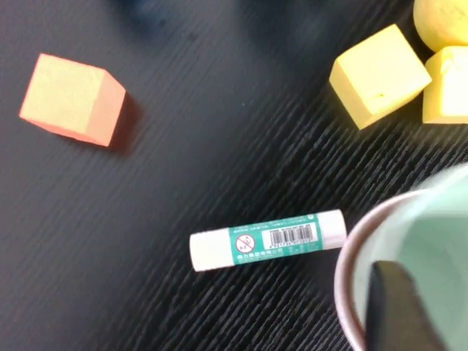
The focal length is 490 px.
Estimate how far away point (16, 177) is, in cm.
30.7
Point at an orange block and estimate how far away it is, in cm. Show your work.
Pixel: (72, 98)
Opposite edges: (27, 86), (121, 113)
Apparent size = √((121 - 27)² + (113 - 86)²) = 98 px
Real size ≈ 5.6 cm
Depth = focal length × real size / apparent size = 490 × 5.6 / 98 = 28.0 cm
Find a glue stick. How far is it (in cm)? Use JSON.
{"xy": [267, 239], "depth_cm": 26.7}
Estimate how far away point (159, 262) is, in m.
0.291
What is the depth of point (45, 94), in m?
0.270
